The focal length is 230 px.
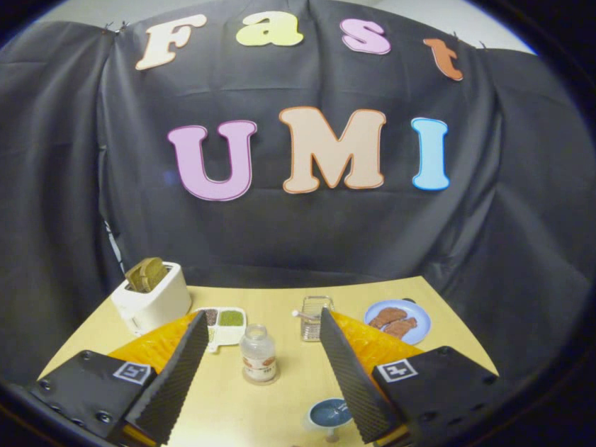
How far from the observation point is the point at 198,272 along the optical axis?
0.811 meters

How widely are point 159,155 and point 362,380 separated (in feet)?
2.739

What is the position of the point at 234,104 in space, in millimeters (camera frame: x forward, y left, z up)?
(612, 184, 425)

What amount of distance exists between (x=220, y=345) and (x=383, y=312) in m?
0.433

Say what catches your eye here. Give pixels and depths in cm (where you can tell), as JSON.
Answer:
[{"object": "clear glass cup", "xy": [315, 318]}, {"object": "small blue round coaster", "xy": [329, 412]}, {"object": "white toaster", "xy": [151, 300], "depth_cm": 39.2}, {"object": "small clear bottle", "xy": [259, 354]}, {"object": "yellow table", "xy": [266, 414]}, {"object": "small white dish", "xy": [225, 323], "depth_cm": 51.7}]

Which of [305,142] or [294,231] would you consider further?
[294,231]

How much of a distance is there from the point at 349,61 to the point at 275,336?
0.965m

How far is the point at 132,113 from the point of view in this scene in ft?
1.904

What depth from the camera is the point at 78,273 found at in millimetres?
566

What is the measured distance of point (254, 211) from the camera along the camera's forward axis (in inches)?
29.37

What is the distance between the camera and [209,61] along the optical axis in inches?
21.40

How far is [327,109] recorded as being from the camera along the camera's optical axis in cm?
63.7

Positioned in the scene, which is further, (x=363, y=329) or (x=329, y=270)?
(x=329, y=270)

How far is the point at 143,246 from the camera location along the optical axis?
755 millimetres

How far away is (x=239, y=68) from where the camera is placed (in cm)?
56.3

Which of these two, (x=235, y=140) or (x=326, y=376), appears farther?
(x=235, y=140)

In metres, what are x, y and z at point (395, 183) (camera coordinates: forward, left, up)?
(0.746, -0.339, 0.155)

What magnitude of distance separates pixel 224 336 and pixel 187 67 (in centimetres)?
94.5
